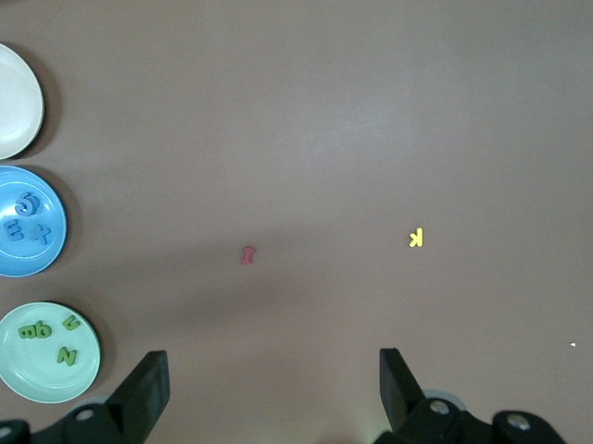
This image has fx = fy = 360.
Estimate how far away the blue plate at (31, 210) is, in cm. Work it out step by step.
True span ≈ 18.0 cm
Edge pixels: (33, 174), (33, 273)
Span in the image = 273 - 174 = 99 px
Distance = focal length * true span / span in the image = 360 * 18.0 / 99 = 65.5 cm
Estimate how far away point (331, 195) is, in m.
0.63
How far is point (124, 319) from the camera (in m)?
0.68
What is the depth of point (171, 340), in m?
0.68
